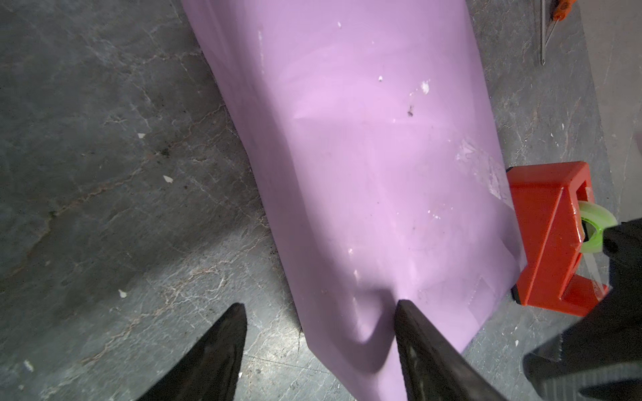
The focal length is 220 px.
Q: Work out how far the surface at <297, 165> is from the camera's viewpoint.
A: 7.8 centimeters.
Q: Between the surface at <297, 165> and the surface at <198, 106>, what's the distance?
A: 9.2 centimeters.
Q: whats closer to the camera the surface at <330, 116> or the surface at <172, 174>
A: The surface at <330, 116>.
